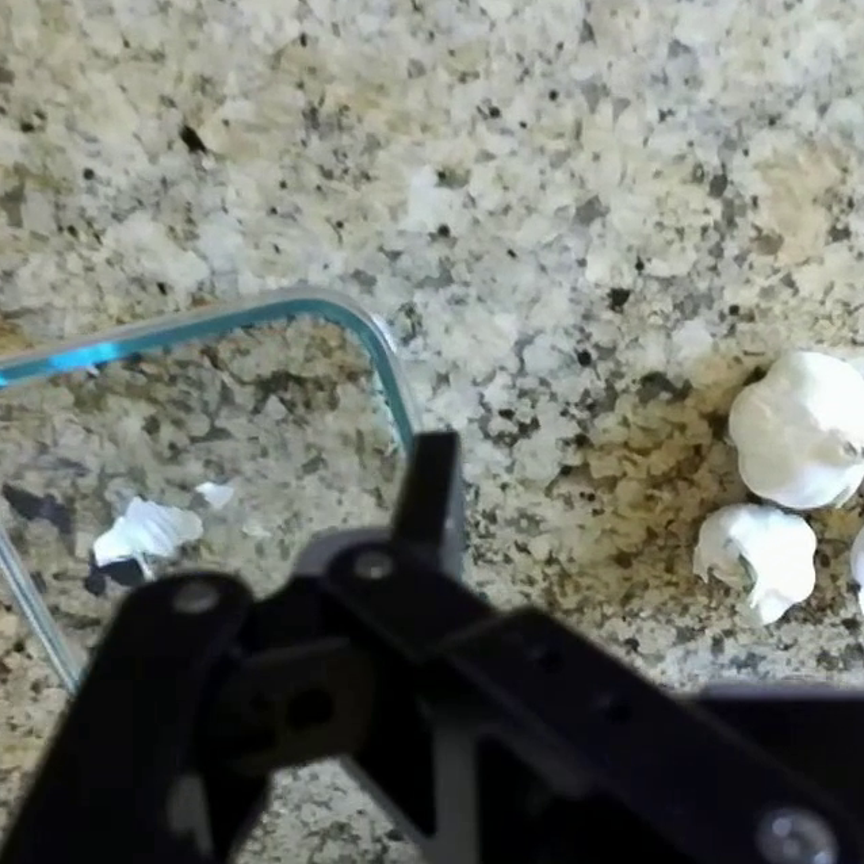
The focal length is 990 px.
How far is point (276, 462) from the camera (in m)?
0.41
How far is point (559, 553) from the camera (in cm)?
43.7
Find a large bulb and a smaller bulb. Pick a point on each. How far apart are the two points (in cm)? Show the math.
Large bulb: at (806, 428), depth ≈ 36.5 cm
Smaller bulb: at (757, 559), depth ≈ 39.3 cm
Offset across the image ≈ 5.4 cm
Depth offset = 39.3 - 36.5 = 2.8 cm
Distance = √(offset across the image² + depth offset²) = √(5.4² + 2.8²) = 6.1 cm
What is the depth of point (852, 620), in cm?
45.6
